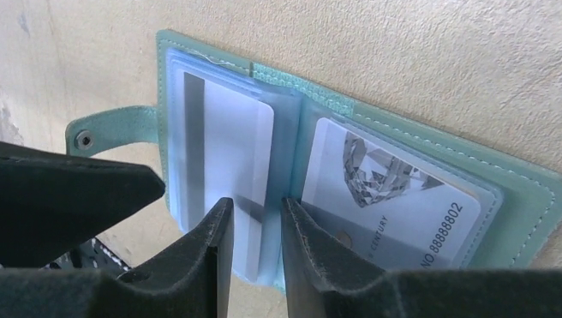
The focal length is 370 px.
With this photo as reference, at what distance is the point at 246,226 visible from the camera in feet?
0.53

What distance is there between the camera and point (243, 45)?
0.14m

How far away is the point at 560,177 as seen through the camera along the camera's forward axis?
0.305 ft

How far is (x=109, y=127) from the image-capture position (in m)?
0.17

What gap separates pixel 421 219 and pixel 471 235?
0.044 ft

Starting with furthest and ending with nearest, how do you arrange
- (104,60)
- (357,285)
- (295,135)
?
(104,60) → (295,135) → (357,285)

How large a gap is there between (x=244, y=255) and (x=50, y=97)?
21.4cm

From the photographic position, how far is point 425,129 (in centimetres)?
10.9

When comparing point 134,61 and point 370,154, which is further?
point 134,61

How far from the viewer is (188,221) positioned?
18.6 centimetres

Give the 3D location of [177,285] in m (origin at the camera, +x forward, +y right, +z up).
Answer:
(0.060, -0.017, -0.021)

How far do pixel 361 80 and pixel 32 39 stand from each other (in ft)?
0.85

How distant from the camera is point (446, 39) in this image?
9.8 centimetres

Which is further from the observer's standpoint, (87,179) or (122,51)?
(122,51)

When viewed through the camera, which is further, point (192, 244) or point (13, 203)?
point (13, 203)

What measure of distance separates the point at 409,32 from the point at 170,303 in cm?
9.1

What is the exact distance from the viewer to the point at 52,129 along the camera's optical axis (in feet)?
0.98

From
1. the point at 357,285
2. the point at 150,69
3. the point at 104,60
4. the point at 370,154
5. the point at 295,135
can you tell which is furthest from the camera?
the point at 104,60

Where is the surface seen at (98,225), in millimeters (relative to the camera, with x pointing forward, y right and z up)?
(142, -72, -26)

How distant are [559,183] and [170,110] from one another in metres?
0.14

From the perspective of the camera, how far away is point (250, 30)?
0.14 m

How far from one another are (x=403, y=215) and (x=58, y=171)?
118 millimetres

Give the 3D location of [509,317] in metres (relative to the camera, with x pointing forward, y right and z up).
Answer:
(0.032, 0.019, -0.013)
